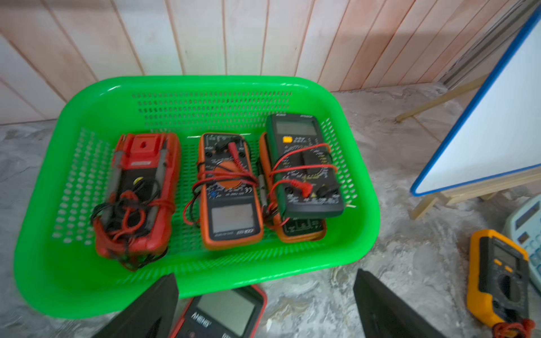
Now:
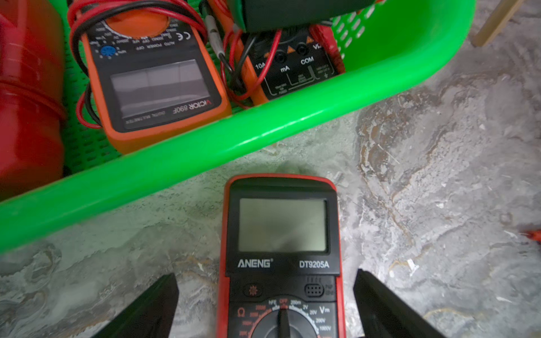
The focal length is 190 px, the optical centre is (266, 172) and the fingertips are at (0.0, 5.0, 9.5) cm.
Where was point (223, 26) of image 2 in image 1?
[267, 184]
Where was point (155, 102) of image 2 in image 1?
[229, 226]
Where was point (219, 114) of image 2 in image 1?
[257, 238]
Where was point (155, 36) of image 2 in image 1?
[235, 188]
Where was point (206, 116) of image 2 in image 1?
[251, 238]
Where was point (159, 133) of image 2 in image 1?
[228, 244]
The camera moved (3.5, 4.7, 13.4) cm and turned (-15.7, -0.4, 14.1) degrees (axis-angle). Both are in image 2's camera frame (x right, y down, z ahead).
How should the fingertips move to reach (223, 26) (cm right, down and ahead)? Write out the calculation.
Same point in image 1: (267, 184)
Lens distortion: small, but non-square pixels can throw off triangulation
Estimated depth ≈ 14.9 cm
Right of the camera ≈ -3.4 cm
Down from the camera ≈ -10.8 cm
Offset = (right, down, depth) - fingertips = (-3.4, -10.8, 14.9) - (0.0, 5.0, 9.5) = (-3.4, -15.8, 5.4) cm
Would closing now pinch that exact spot? no
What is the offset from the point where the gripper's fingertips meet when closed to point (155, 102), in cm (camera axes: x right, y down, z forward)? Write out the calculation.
Same point in image 1: (229, 226)
Lens distortion: small
Without the rotation = (229, 226) rotated by (15.7, 0.4, -14.1) degrees = (239, 180)
Parallax in x = 239 - 155 = 84 px
Pixels from centre = 239 - 266 = -27 px
Depth = (focal length × move right - pixels from centre × move ahead) / parallax = (190 × 3.5 - (-27) × 13.4) / 84 = (665 - (-361.8)) / 84 = 1026.8 / 84 = 12.2 cm
Right of the camera ≈ -7.1 cm
Down from the camera ≈ -4.3 cm
Offset = (right, down, depth) - fingertips = (-7.1, -4.3, 12.2) - (0.0, 5.0, 9.5) = (-7.1, -9.3, 2.7) cm
Would closing now pinch that exact spot? no
